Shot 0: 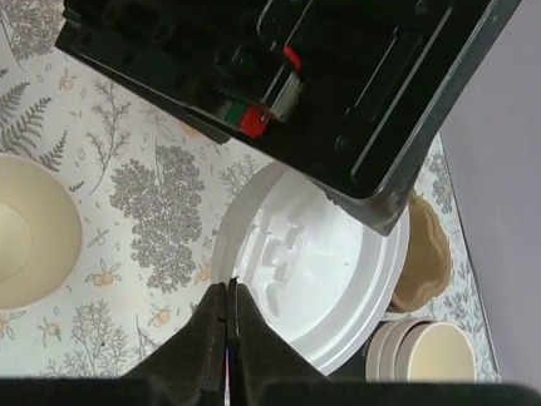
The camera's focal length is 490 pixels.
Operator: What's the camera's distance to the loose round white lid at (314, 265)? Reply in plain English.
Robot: Its depth is about 16.8 centimeters.
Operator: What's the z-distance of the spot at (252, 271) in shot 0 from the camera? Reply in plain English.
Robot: Approximately 14.9 centimeters.
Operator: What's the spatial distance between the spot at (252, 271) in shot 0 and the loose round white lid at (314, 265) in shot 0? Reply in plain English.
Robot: It's about 2.8 centimeters.
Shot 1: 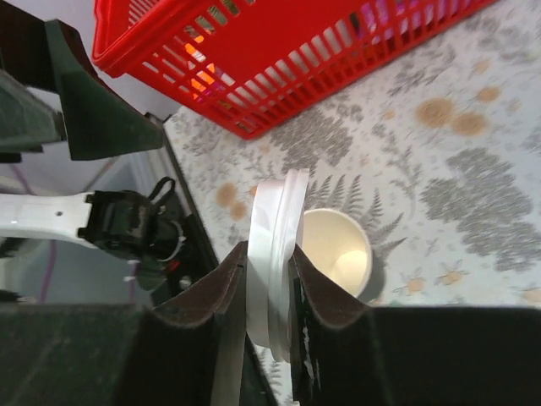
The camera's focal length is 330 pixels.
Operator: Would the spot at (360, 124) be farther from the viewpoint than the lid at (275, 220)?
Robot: Yes.
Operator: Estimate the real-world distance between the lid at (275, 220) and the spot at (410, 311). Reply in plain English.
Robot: Best guess: 9.4 centimeters.
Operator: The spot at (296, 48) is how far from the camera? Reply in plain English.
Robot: 37.4 centimeters.
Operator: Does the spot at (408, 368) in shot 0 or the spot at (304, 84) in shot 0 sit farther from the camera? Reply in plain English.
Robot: The spot at (408, 368) in shot 0 is more distant.
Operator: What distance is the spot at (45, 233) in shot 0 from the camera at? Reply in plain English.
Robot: Depth: 34.4 centimeters.
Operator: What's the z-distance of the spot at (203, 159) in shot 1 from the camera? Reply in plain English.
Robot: Around 57.2 centimeters.
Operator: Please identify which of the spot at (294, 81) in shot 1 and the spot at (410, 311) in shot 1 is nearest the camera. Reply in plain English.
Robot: The spot at (410, 311) in shot 1 is closest.
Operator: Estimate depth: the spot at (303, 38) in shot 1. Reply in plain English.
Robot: 36.3 centimeters from the camera.
